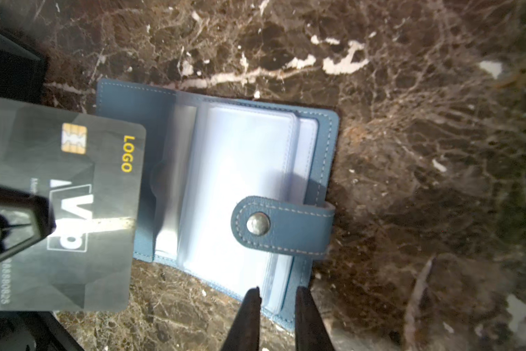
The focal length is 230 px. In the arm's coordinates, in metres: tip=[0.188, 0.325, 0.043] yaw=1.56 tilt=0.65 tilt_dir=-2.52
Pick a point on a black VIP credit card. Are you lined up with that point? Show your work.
Black VIP credit card: pixel (65, 156)
Going straight down, the gripper lands at: (293, 277)
Offset right in the picture ≈ -0.081 m
Offset up in the picture ≈ 0.056 m
Picture right, in the arm's axes = (cos(yaw), sin(yaw)) = (cos(1.56), sin(1.56)) = (0.011, 1.000)
Picture up, in the arm's axes = (-sin(yaw), cos(yaw)) = (-1.000, 0.011)
Move = offset right × picture right + offset up × picture up = -0.081 × (0.011, 1.000) + 0.056 × (-1.000, 0.011) = (-0.057, -0.080) m
Goal = tip + move = (0.188, 0.325) + (-0.057, -0.080) = (0.131, 0.245) m
Distance to move = √((-0.057)² + (-0.080)²) = 0.098 m
Lined up (within 0.02 m)? 0.098 ≥ 0.02, so no
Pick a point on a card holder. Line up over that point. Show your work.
Card holder: pixel (240, 158)
Going straight down, the gripper lands at: (293, 277)
Offset right in the picture ≈ -0.028 m
Offset up in the picture ≈ 0.057 m
Picture right, in the arm's axes = (cos(yaw), sin(yaw)) = (cos(1.56), sin(1.56)) = (0.011, 1.000)
Picture up, in the arm's axes = (-sin(yaw), cos(yaw)) = (-1.000, 0.011)
Move = offset right × picture right + offset up × picture up = -0.028 × (0.011, 1.000) + 0.057 × (-1.000, 0.011) = (-0.057, -0.027) m
Goal = tip + move = (0.188, 0.325) + (-0.057, -0.027) = (0.131, 0.298) m
Distance to move = √((-0.057)² + (-0.027)²) = 0.063 m
Lined up before moving (within 0.02 m)? 0.063 ≥ 0.02, so no
